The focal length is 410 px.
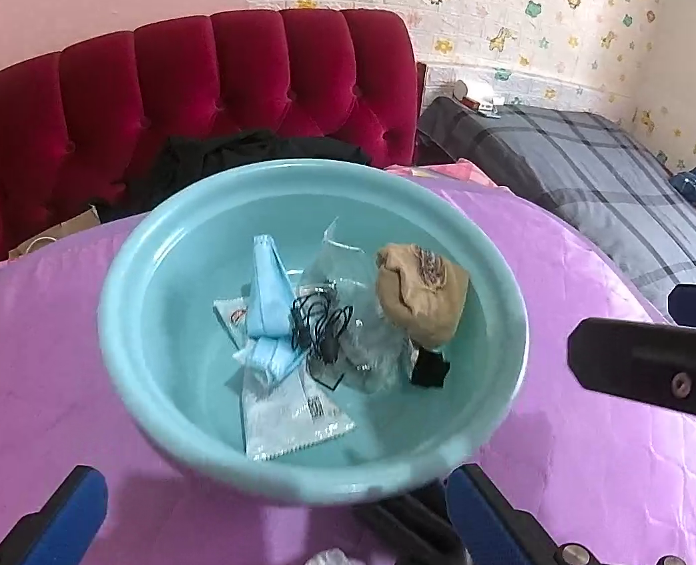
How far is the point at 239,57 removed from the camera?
85.7 centimetres

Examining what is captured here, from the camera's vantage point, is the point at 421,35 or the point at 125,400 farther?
the point at 421,35

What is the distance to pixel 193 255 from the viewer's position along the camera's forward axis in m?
0.303

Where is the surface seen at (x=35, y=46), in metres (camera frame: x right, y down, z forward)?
(-0.712, -0.643, 0.677)

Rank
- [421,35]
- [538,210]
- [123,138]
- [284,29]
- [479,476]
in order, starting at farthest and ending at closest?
[421,35]
[284,29]
[123,138]
[538,210]
[479,476]

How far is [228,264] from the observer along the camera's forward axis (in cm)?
33.2

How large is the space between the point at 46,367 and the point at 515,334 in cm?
35.5

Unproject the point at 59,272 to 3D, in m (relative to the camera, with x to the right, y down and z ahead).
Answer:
(-0.284, -0.021, 0.338)

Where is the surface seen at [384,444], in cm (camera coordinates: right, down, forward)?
(2.8, 11.1, 26.9)

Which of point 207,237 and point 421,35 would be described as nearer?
point 207,237

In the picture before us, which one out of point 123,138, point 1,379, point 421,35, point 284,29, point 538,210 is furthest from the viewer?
point 421,35

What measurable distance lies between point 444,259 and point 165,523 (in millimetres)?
264

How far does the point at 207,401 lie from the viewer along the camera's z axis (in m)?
0.274

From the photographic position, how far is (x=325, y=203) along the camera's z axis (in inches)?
13.71

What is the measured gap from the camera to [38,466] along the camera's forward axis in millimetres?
212

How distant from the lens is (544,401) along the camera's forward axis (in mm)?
313

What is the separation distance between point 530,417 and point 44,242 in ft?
3.107

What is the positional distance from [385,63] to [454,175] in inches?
23.88

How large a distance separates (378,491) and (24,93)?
1035mm

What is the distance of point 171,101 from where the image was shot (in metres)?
0.828

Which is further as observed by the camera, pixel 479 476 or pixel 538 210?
pixel 538 210

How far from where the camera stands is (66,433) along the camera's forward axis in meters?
0.235

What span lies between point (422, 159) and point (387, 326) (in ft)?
3.965
